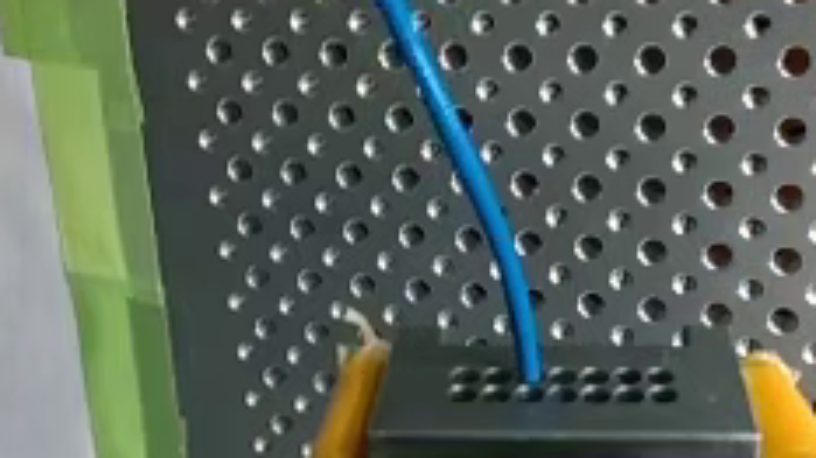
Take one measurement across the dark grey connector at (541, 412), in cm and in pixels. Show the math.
Real size ≈ 4.3 cm
Endpoints: (376, 412), (751, 412)
Size in pixels = 751 - 376 = 375 px
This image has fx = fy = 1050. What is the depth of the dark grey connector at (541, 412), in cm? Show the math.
Distance = focal length × real size / size in pixels = 1050 × 4.3 / 375 = 12.0 cm
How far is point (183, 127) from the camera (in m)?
0.355
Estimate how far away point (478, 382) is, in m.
0.126
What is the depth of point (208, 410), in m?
0.402
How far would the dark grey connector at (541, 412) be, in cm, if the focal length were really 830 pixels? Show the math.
Distance = focal length × real size / size in pixels = 830 × 4.3 / 375 = 9.5 cm
